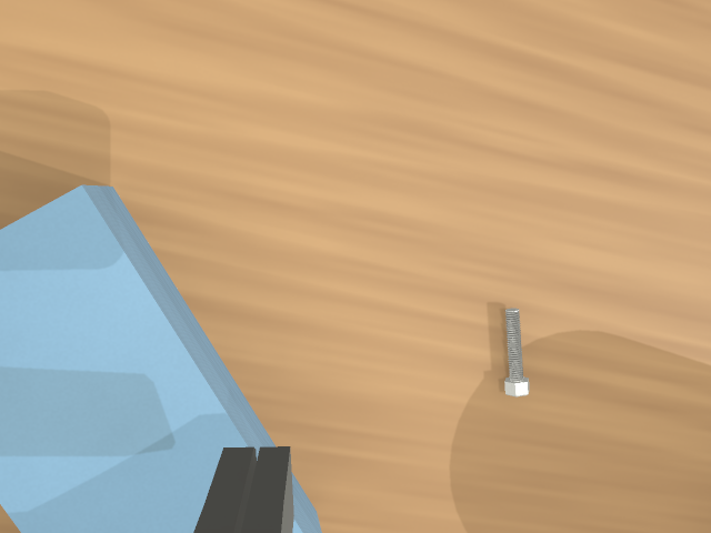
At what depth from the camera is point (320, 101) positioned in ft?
0.583

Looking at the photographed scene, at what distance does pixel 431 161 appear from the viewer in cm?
18.4

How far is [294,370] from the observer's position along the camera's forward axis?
0.604ft

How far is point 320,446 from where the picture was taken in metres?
0.187

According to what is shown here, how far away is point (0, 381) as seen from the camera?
0.451 ft

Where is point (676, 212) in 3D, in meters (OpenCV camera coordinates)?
(0.093, -0.016, 0.198)

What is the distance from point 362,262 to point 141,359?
2.58 inches

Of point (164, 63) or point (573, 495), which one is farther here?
point (573, 495)

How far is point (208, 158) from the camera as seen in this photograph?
174mm

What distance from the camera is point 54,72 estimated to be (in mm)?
166

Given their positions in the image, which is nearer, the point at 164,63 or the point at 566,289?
the point at 164,63

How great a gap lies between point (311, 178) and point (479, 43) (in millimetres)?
58

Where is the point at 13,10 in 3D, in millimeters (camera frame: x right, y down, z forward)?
(-81, -60, 163)

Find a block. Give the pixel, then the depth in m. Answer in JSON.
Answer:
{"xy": [76, 373], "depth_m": 0.140}

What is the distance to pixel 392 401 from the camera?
0.190 m

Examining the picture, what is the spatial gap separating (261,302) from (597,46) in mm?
115

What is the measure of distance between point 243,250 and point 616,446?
123 mm

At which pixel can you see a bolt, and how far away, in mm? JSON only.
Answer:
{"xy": [514, 358], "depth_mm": 189}
